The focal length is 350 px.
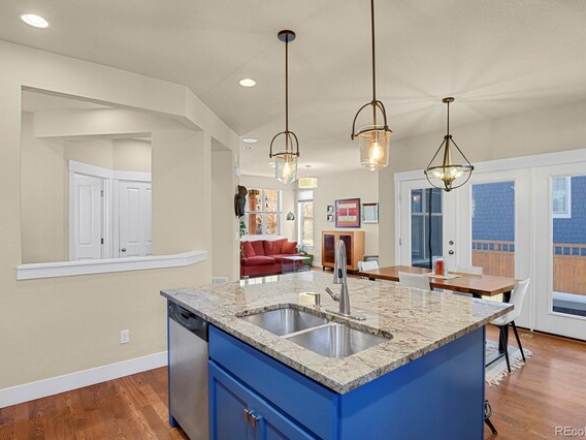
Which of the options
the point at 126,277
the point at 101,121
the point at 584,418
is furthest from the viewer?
the point at 101,121

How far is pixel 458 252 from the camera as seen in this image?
5.09 metres

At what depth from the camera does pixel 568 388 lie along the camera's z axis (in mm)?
2864

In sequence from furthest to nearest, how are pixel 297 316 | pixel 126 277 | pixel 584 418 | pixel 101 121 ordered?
pixel 101 121 > pixel 126 277 > pixel 584 418 > pixel 297 316

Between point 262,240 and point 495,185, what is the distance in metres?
6.18

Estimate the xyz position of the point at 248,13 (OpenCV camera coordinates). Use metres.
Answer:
(-0.29, -1.32, 2.26)

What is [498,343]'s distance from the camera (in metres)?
3.65

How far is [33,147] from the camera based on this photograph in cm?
403

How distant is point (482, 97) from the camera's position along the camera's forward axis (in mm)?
3848

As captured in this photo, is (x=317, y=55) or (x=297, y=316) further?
(x=317, y=55)

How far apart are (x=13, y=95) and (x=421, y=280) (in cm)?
367

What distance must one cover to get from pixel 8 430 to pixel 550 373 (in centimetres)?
424

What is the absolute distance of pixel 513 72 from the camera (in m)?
3.21

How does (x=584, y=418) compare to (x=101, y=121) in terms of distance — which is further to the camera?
(x=101, y=121)

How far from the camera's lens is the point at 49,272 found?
272 cm

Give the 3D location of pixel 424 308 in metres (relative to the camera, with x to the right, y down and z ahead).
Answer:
(0.70, 0.47, 1.88)

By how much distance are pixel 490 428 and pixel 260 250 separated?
7160 mm

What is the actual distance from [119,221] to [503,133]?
5413 millimetres

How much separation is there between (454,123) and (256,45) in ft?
11.0

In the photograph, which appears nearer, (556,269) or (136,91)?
(136,91)

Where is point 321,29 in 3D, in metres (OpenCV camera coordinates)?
(0.20, -1.32, 2.45)

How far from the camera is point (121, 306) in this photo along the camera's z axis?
121 inches

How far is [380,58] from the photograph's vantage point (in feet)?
9.52
